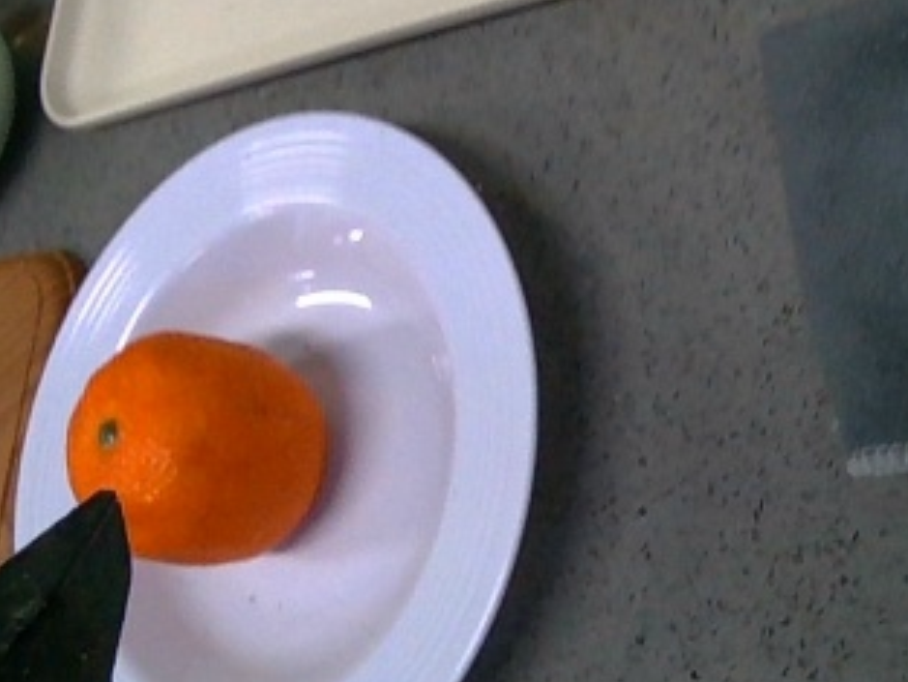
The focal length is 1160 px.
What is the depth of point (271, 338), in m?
0.40
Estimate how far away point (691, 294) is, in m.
0.32
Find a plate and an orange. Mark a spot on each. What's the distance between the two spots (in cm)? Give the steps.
Plate: pixel (320, 236), depth ≈ 38.5 cm
Orange: pixel (204, 430), depth ≈ 32.9 cm
Offset across the image ≈ 6.2 cm
Depth offset = 38.5 − 32.9 = 5.6 cm
Distance = √(offset across the image² + depth offset²) = √(6.2² + 5.6²) = 8.4 cm
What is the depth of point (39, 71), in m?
0.56
